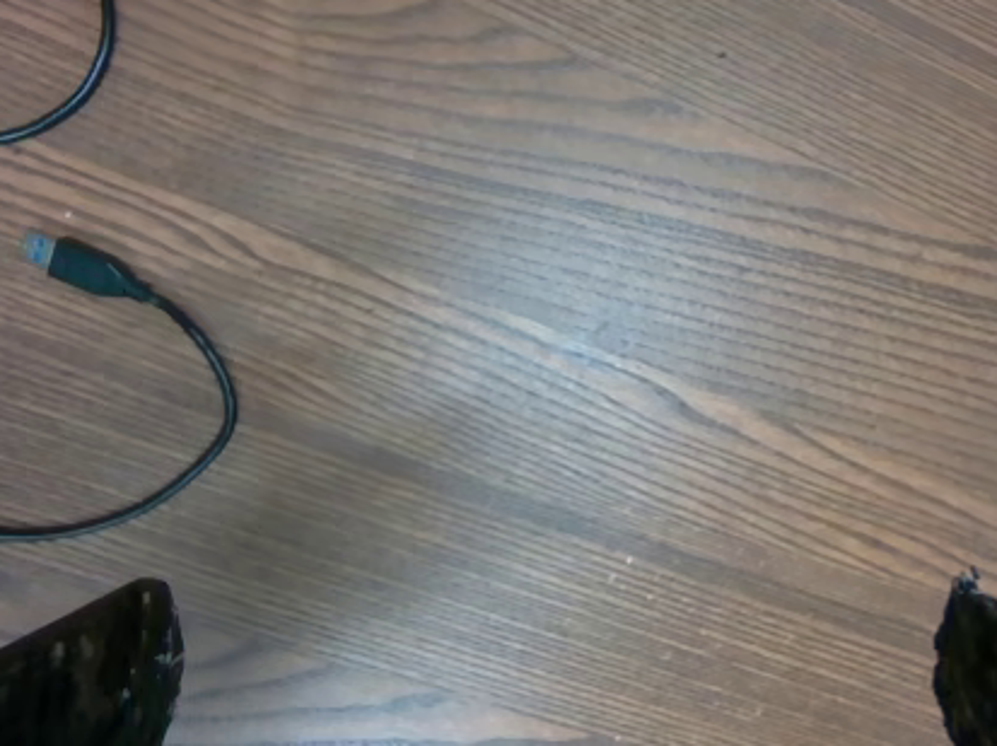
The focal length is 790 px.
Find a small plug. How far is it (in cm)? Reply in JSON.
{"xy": [76, 264], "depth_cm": 29.8}
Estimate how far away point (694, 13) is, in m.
0.363
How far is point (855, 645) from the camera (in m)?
0.377
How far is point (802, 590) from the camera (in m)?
0.371
